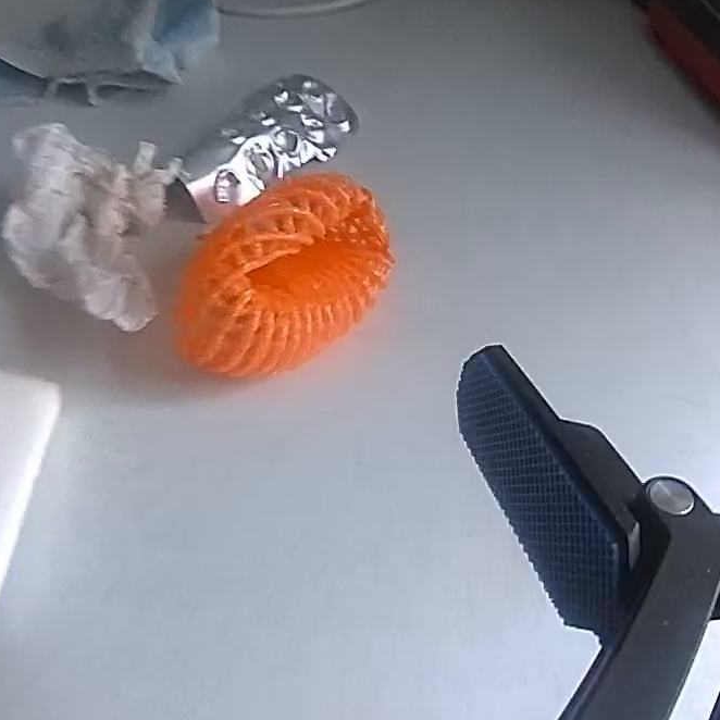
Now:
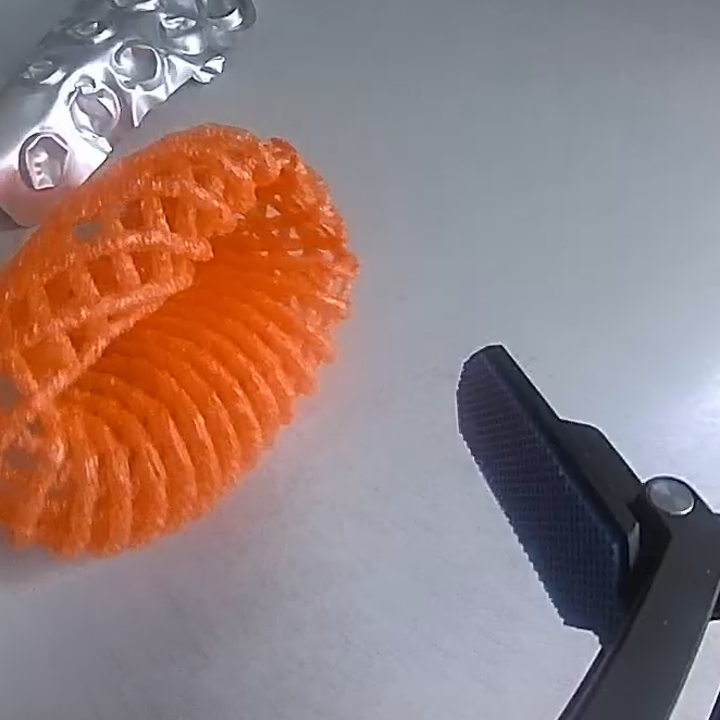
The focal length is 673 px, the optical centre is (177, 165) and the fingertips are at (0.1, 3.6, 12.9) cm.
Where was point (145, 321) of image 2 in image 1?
[284, 263]
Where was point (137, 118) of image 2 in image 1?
[282, 172]
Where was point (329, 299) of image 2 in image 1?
[377, 275]
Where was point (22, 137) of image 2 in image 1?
[216, 169]
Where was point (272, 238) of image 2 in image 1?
[351, 243]
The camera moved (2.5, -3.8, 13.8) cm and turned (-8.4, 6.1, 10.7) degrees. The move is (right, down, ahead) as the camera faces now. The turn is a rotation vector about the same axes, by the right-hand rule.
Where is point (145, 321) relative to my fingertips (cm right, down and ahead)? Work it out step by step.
In image 1: (284, 263)
Lens distortion: small
Without the rotation = (284, 263) rotated by (8.4, -6.1, -10.7) degrees = (218, 149)
Shift in y = 149 - 321 = -172 px
Pixels from centre = 149 - 165 = -16 px
Depth = (focal length * move down - pixels from centre * move ahead) / shift = (673 * (-3.8) - (-16) * 13.8) / (-172) = (-2557.4 - (-220.8)) / (-172) = -2336.6 / (-172) = 13.6 cm
Right of the camera = (x - centre x) * depth / focal length = (145 - 177) * 13.6 / 673 = -0.6 cm
Down from the camera = (y - centre y) * depth / focal length = (321 - 165) * 13.6 / 673 = 3.2 cm
Offset = (right, down, depth) - fingertips = (-0.6, 3.2, 13.6) - (0.1, 3.6, 12.9) = (-0.7, -0.4, 0.7) cm
Between the fingers? maybe
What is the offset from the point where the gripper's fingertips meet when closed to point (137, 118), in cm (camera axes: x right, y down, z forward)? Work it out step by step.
In image 1: (282, 172)
Lens distortion: small
Without the rotation = (282, 172) rotated by (8.4, -6.1, -10.7) degrees = (201, 61)
Shift in x = 201 - 137 = 64 px
Pixels from centre = 201 - 177 = 24 px
Depth = (focal length * move right - pixels from centre * move ahead) / shift = (673 * 2.5 - 24 * 13.8) / 64 = (1682.5 - 331.2) / 64 = 1351.3 / 64 = 21.1 cm
Right of the camera = (x - centre x) * depth / focal length = (137 - 177) * 21.1 / 673 = -1.3 cm
Down from the camera = (y - centre y) * depth / focal length = (118 - 165) * 21.1 / 673 = -1.5 cm
Offset = (right, down, depth) - fingertips = (-1.3, -1.5, 21.1) - (0.1, 3.6, 12.9) = (-1.4, -5.1, 8.2) cm
Between the fingers? no
